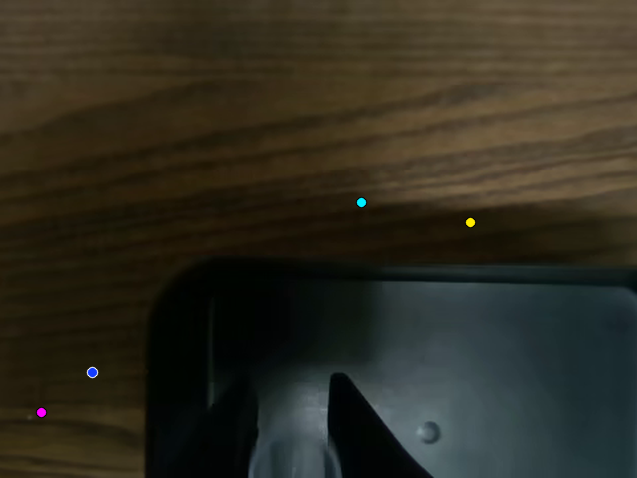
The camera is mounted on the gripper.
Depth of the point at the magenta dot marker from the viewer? 153 millimetres
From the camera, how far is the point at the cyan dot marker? 165 millimetres
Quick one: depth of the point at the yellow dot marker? 169 millimetres
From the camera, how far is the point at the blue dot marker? 155 millimetres
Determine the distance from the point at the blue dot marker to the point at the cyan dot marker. 120 millimetres
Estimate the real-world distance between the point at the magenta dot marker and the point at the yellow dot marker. 178 millimetres
